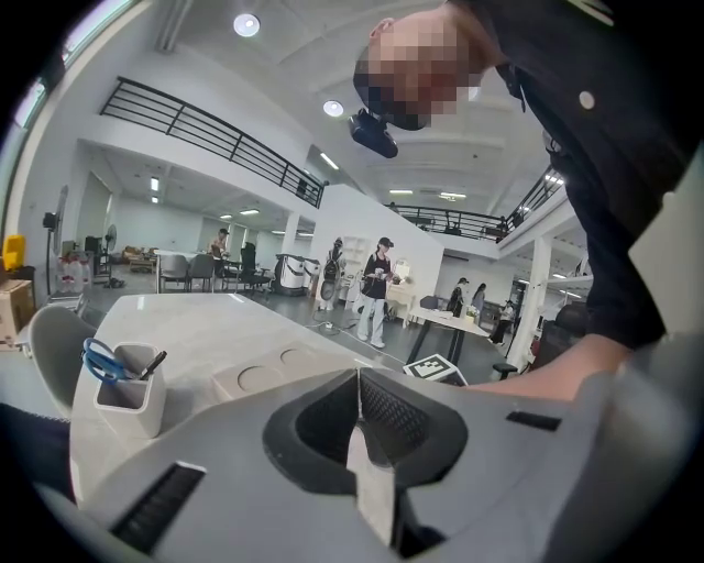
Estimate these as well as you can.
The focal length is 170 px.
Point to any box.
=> column 264, row 378
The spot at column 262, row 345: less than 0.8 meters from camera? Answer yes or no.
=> yes
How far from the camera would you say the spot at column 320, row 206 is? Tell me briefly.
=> 5.06 meters, roughly.
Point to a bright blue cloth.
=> This image doesn't seem to have a bright blue cloth in it.
